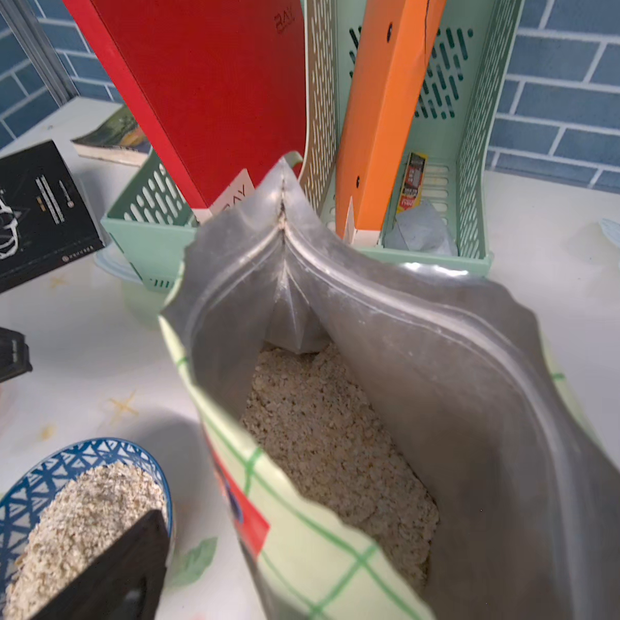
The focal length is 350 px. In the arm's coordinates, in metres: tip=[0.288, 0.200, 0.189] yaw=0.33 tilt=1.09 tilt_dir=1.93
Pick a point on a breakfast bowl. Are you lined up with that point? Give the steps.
Breakfast bowl: pixel (41, 478)
Spot straight below the gripper: (327, 520)
Error right in the picture ≈ -0.200 m
Error up in the picture ≈ 0.041 m
Picture right, in the arm's axes = (cos(yaw), sin(yaw)) = (cos(0.33), sin(0.33)) = (0.946, 0.324)
Picture up, in the arm's axes = (-sin(yaw), cos(yaw)) = (-0.324, 0.946)
Move = error right × picture right + error up × picture up = -0.200 × (0.946, 0.324) + 0.041 × (-0.324, 0.946) = (-0.202, -0.026) m
New position = tip + move = (0.288, 0.200) + (-0.202, -0.026) = (0.086, 0.174) m
Distance to move = √((-0.202)² + (-0.026)²) = 0.204 m
Lined up (within 0.02 m)? 0.204 ≥ 0.02, so no
